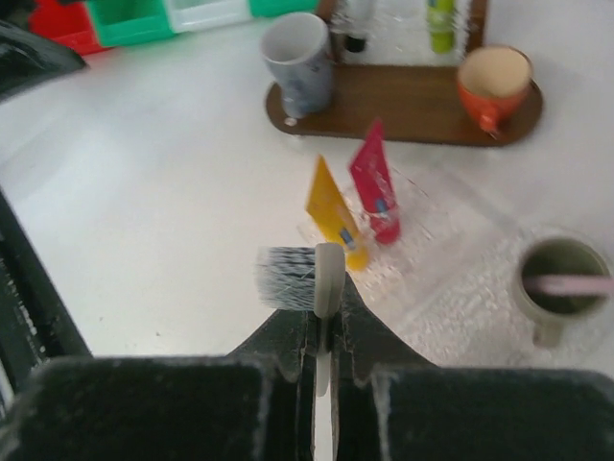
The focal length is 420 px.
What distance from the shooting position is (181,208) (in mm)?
501

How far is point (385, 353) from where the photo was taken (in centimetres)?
7.5

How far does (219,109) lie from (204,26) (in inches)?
6.02

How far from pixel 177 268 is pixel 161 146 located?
18.1cm

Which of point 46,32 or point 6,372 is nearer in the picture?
point 6,372

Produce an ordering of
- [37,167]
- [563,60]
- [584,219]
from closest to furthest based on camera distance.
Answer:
[584,219] < [563,60] < [37,167]

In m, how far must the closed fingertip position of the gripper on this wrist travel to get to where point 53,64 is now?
0.209

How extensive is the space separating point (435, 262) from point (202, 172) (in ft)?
0.978

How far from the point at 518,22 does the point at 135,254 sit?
20.96 inches

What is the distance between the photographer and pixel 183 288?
45.5cm

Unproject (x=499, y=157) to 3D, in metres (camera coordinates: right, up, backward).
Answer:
(0.199, 0.075, -0.415)

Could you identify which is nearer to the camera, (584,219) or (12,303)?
(584,219)

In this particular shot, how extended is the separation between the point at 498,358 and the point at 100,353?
0.399 meters

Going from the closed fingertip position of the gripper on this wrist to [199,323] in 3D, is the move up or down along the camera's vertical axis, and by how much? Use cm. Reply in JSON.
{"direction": "down", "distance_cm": 7.8}

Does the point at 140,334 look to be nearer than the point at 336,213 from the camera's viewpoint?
No

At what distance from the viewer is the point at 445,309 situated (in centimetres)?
36.8

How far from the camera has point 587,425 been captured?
0.030 m

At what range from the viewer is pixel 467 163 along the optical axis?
1.387 feet

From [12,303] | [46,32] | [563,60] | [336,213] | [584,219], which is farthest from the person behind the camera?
[46,32]

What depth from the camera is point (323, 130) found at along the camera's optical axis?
46.3 centimetres

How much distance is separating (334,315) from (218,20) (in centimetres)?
60.8

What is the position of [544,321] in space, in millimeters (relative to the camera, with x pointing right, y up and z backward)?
(180, -69, -301)

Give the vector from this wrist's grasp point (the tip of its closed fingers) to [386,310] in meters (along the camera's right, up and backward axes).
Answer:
(0.067, -0.058, -0.234)

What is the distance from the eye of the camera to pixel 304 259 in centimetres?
10.5

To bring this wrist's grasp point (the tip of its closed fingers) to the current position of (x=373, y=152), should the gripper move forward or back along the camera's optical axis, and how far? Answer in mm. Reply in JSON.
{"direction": "forward", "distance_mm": 149}

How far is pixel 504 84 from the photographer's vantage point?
367 millimetres

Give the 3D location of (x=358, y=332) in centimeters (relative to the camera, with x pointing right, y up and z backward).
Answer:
(1.1, -2.2, -8.8)
